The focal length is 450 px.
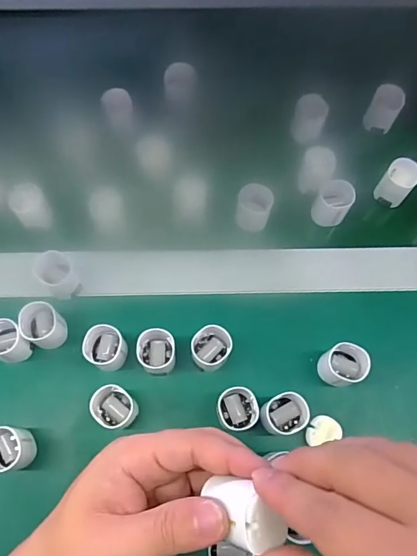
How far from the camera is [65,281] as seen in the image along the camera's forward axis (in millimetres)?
377

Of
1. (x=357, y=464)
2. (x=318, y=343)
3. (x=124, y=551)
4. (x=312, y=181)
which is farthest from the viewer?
(x=312, y=181)

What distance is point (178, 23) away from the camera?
1006mm

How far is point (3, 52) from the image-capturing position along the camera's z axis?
101.9cm

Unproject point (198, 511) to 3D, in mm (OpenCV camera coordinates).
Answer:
(-4, 109, 205)

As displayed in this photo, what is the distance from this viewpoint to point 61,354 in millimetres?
368

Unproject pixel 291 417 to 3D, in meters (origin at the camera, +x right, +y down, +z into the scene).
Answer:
(0.063, 0.106, 0.338)

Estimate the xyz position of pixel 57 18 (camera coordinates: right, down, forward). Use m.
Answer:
(-0.327, -0.559, 1.001)

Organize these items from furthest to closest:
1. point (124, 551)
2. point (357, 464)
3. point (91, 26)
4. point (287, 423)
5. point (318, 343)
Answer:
point (91, 26) > point (318, 343) > point (287, 423) > point (124, 551) > point (357, 464)

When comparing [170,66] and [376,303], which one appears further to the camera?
[170,66]

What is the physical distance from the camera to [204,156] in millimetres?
1130

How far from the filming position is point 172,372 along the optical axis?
0.36 m

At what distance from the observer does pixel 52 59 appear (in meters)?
1.05

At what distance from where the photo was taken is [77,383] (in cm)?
36.2

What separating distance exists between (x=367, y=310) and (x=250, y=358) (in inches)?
4.28

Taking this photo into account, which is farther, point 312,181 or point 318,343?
point 312,181

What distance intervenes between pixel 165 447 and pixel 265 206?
0.24m

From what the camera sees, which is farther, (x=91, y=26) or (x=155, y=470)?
(x=91, y=26)

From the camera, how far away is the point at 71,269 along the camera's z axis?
0.38 meters

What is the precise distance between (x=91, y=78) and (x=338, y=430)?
1.01 metres

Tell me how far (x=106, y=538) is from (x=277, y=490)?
0.275 ft

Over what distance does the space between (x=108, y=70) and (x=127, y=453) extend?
40.78 inches

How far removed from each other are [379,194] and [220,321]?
0.626 ft
